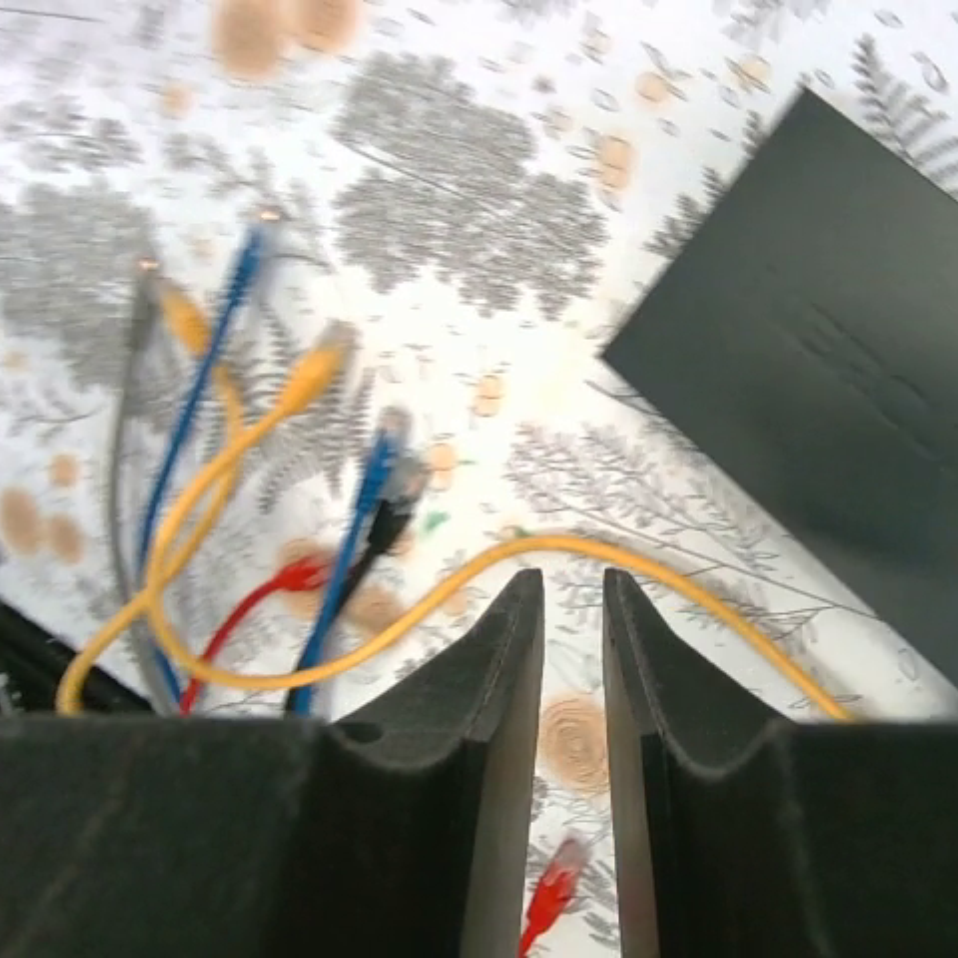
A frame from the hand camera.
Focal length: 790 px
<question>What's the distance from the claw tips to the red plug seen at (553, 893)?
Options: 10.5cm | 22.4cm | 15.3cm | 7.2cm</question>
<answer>22.4cm</answer>
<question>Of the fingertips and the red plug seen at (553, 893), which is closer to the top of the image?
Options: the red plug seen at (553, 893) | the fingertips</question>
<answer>the fingertips</answer>
